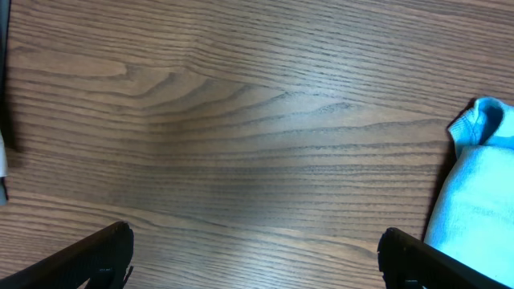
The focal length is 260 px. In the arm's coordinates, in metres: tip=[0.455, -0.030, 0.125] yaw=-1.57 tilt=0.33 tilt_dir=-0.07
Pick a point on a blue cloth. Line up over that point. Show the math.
Blue cloth: pixel (470, 232)
Going straight down, the gripper lands at: (253, 165)
Gap right in the picture ≈ 0.180 m
Gap up in the picture ≈ -0.051 m
Picture right, in the arm's axes = (cos(yaw), sin(yaw)) = (cos(-1.57), sin(-1.57)) = (0.001, -1.000)
Picture up, in the arm's axes = (-sin(yaw), cos(yaw)) = (1.000, 0.001)
Move = gap right * picture right + gap up * picture up = 0.180 * (0.001, -1.000) + (-0.051) * (1.000, 0.001) = (-0.051, -0.180) m
Target = tip + move = (0.455, -0.030) + (-0.051, -0.180) = (0.404, -0.210) m
Distance to move = sqrt((-0.051)^2 + (-0.180)^2) = 0.187 m
Lined up to begin with (within 0.02 m)? 0.187 >= 0.02, so no
